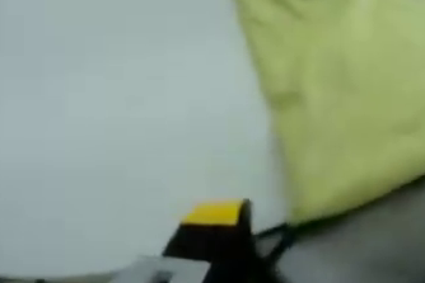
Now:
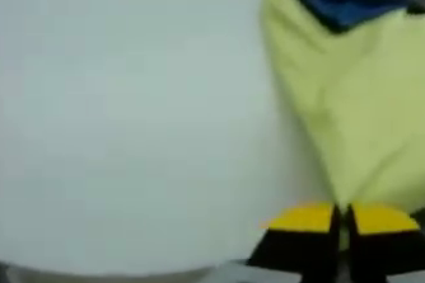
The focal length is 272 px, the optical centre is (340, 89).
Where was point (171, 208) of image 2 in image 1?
[125, 185]
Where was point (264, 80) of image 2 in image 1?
[229, 36]
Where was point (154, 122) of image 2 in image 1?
[107, 84]
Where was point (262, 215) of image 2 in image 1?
[233, 187]
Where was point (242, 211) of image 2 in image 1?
[208, 184]
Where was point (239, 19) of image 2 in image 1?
out of view
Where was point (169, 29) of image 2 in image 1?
out of view
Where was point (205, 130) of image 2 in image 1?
[163, 89]
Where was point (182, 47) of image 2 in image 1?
[141, 4]
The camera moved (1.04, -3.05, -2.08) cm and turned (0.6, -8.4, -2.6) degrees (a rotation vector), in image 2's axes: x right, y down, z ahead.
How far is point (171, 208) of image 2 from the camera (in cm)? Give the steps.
Same point in image 1: (125, 185)
Lens distortion: too large to triangulate
Depth by eye ≈ 13.8 cm
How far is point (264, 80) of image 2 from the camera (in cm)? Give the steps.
Same point in image 1: (229, 36)
Lens distortion: too large to triangulate
Depth by eye ≈ 20.2 cm
